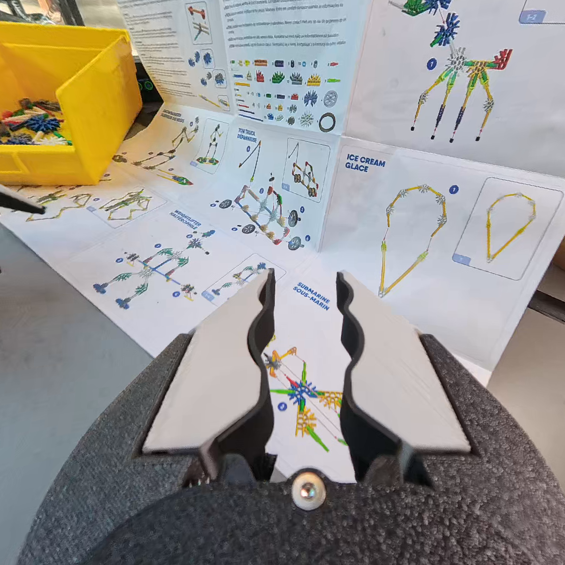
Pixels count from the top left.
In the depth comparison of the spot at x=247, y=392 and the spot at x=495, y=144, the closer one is the spot at x=247, y=392.
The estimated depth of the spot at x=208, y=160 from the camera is 0.420 metres.
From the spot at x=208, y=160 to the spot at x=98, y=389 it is 0.317 metres.
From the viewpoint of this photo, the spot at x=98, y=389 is 0.216 metres away.
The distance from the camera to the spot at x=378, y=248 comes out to 0.263 metres.
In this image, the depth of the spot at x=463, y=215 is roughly 0.221 metres.
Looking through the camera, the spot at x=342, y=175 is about 0.274 metres away.
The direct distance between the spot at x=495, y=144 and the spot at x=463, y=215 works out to 0.050 metres.
